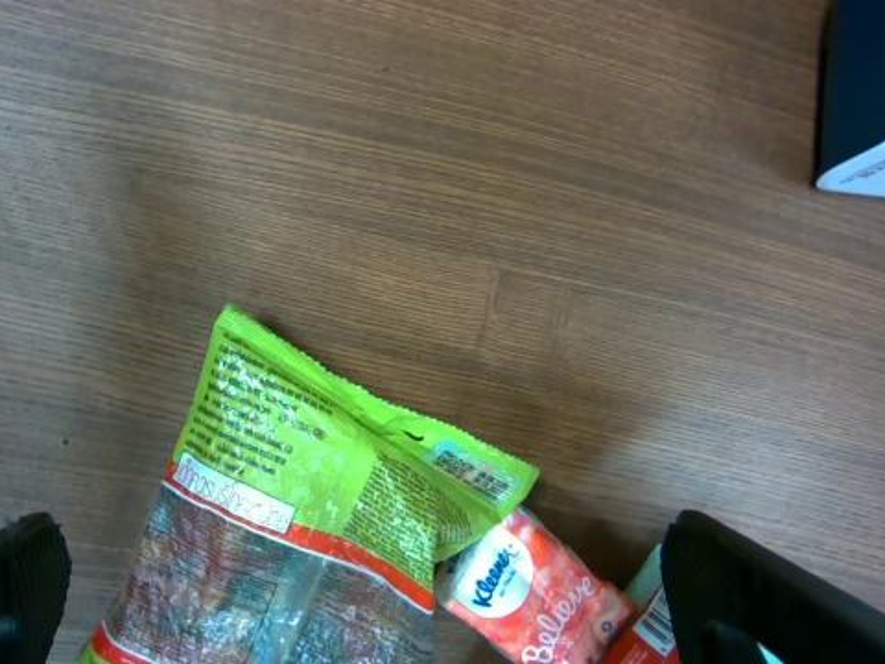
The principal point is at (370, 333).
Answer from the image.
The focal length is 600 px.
What would the coordinates of the white label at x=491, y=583 be in the camera's reference frame (x right, y down, z forward), in centimetres?
(5.0, 10.2, 24.4)

where's the green plastic snack packet relative to the fingertips? xyz in centimetres, axes x right, y down, z forward
(-1.2, 2.4, 12.6)

